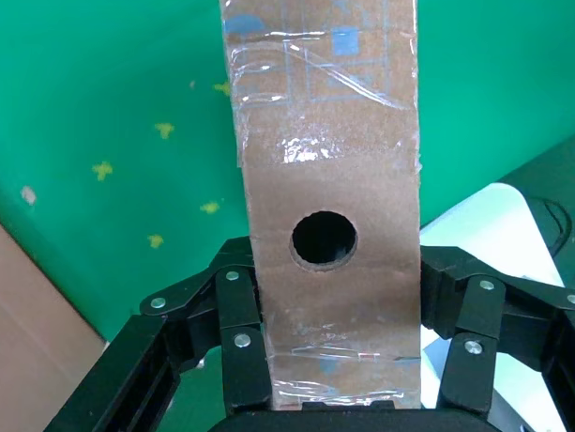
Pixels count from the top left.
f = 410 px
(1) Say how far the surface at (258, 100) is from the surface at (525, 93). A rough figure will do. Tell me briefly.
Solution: Best guess: 357 millimeters.
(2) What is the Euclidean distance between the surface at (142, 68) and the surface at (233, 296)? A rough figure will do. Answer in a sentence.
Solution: It's about 235 millimeters.
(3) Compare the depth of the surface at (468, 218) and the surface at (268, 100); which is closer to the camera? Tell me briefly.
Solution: the surface at (268, 100)
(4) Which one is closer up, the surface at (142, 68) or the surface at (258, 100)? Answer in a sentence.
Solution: The surface at (258, 100) sits closer.
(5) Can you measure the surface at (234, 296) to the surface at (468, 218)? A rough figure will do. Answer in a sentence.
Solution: I get 346 millimeters.
